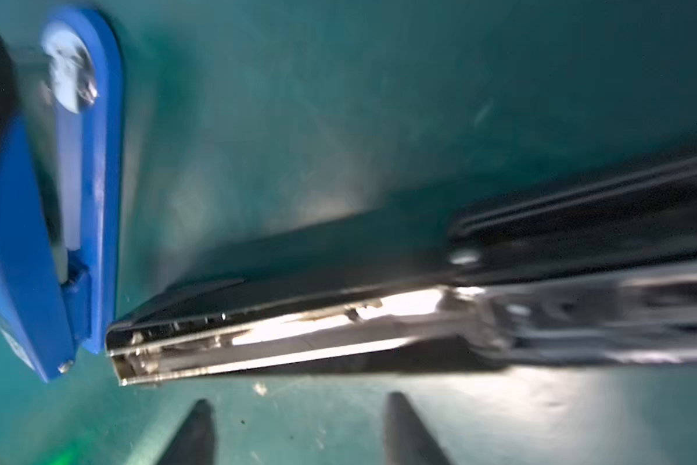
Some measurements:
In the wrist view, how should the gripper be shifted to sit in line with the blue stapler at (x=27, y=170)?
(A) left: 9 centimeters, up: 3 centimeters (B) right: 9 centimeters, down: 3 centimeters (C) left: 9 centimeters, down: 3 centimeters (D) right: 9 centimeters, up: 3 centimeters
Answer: A
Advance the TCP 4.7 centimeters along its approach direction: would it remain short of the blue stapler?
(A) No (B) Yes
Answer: B
